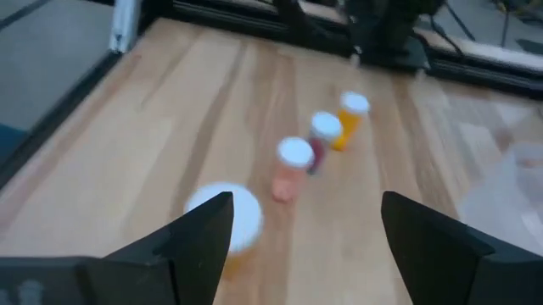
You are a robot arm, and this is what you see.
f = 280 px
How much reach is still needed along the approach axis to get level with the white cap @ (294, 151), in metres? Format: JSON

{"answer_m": 0.100}

